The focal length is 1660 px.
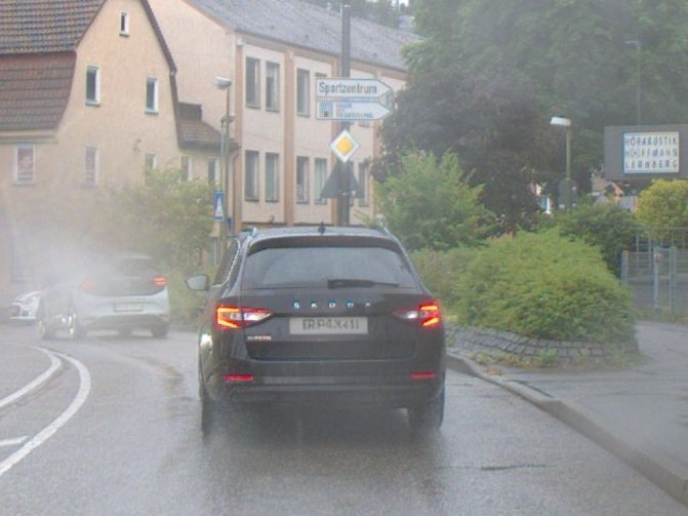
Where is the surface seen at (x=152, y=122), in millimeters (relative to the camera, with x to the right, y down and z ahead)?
(-7178, -4834, 61739)

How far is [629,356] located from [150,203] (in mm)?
41927

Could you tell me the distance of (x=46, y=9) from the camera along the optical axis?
194ft

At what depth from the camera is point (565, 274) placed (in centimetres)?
1841

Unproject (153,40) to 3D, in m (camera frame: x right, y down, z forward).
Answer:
(-7.14, -7.76, 61.72)

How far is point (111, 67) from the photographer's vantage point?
194 feet

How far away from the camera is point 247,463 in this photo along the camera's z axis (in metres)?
10.4

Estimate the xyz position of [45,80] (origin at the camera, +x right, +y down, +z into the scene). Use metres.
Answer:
(-10.36, -5.87, 57.18)

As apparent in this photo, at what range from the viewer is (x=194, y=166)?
64593 millimetres

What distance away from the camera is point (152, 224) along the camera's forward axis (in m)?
57.4

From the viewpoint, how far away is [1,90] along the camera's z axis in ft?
190

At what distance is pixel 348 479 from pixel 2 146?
162 ft

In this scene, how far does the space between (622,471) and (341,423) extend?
1909 millimetres

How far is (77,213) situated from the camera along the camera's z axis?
5735 cm

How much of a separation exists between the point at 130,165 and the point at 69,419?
1881 inches

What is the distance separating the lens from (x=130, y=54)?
198ft

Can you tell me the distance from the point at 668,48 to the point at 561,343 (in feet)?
152
